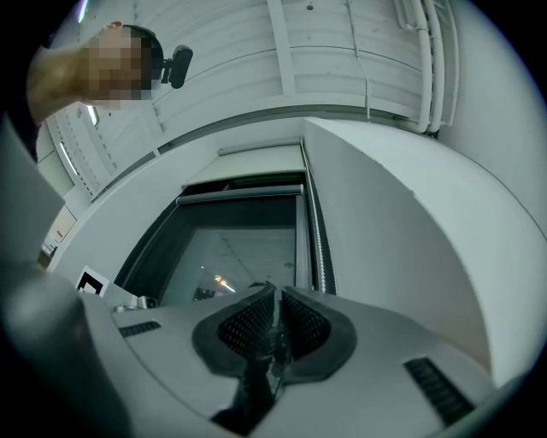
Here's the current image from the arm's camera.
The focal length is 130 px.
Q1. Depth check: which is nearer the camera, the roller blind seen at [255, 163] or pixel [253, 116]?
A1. The roller blind seen at [255, 163] is closer.

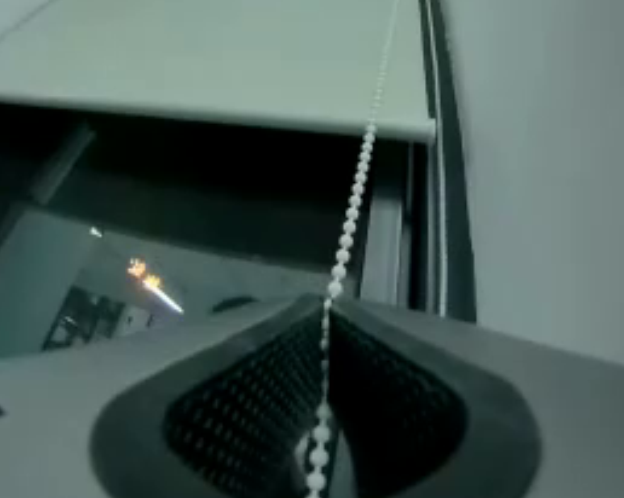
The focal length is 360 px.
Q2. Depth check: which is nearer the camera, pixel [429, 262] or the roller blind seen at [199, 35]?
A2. Pixel [429, 262] is closer.

